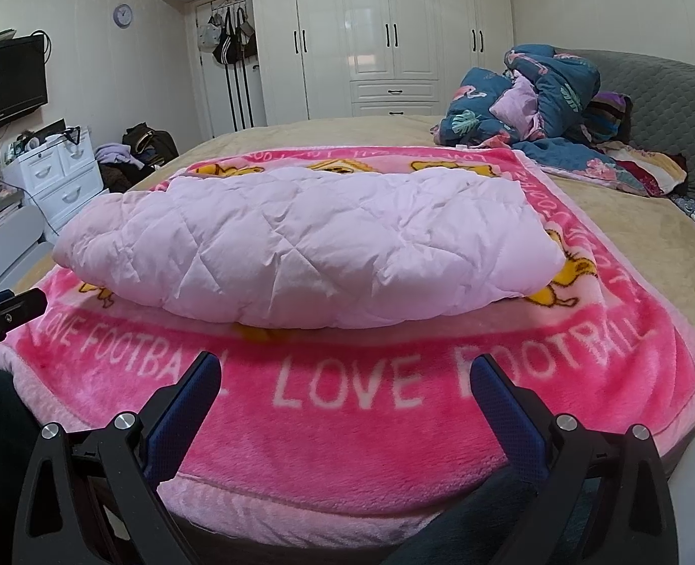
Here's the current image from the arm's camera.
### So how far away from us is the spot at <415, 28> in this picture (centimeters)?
198.2 centimeters

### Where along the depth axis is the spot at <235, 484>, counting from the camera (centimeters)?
17.4 centimeters

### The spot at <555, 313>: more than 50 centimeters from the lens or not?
no

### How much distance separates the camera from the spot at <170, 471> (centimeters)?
6.6 centimeters

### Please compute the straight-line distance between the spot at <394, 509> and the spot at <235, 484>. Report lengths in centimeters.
11.0 centimeters

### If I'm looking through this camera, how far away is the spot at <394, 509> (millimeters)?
160 millimeters

